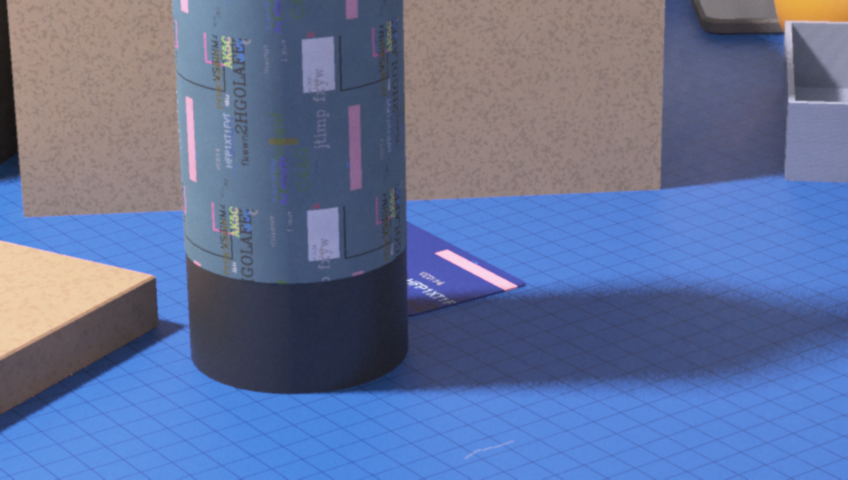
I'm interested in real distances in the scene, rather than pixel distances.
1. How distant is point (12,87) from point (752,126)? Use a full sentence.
The straight-line distance between point (752,126) and point (12,87) is 325 mm.
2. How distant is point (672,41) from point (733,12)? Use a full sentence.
The straight-line distance between point (733,12) and point (672,41) is 41 mm.
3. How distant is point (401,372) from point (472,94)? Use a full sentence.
The straight-line distance between point (472,94) and point (401,372) is 182 mm.
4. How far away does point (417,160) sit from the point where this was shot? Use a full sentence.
The z-distance from the camera to point (417,160) is 957 mm.
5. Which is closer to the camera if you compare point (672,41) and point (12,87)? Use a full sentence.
Between point (672,41) and point (12,87), the one more in the foreground is point (12,87).
